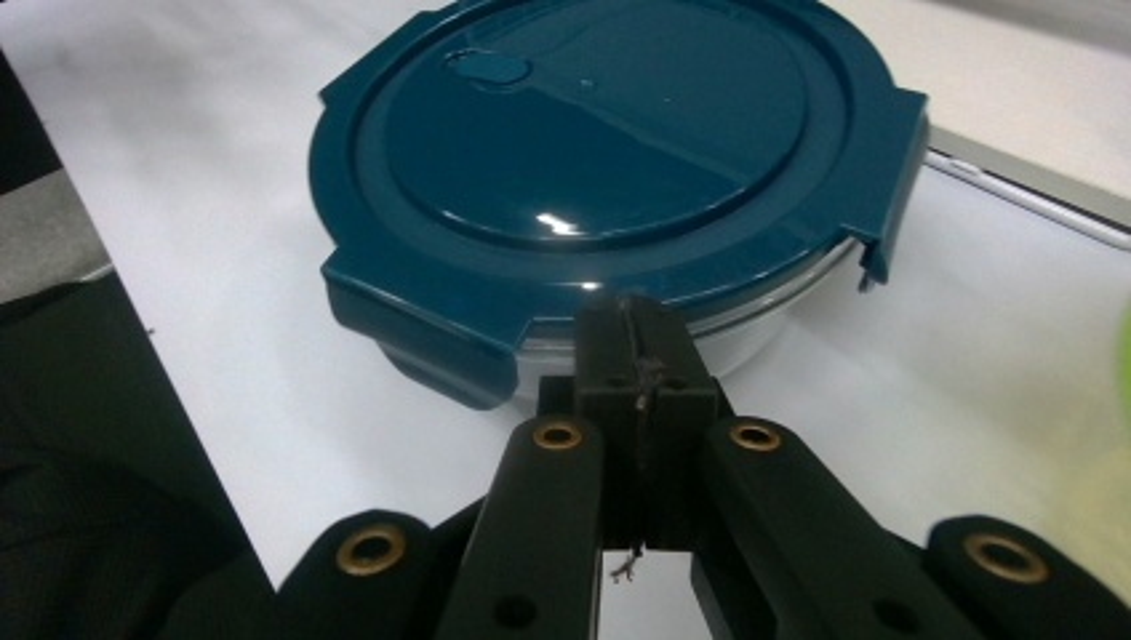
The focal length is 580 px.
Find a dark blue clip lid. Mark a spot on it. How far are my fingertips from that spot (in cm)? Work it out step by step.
Where the fingertips would meet: pixel (609, 364), depth ~ 11.2 cm
Dark blue clip lid: pixel (646, 148), depth ~ 12.7 cm
Forward = object depth - fingertip depth = 12.7 - 11.2 = 1.5 cm
Right of the fingertips ~ 0.9 cm
Down from the fingertips ~ -4.6 cm
Distance = sqrt(forward**2 + right**2 + down**2) = sqrt(1.5**2 + 0.9**2 + (-4.6)**2) = 4.9 cm
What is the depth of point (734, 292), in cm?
9.9
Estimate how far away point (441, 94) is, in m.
0.155
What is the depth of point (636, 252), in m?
0.108
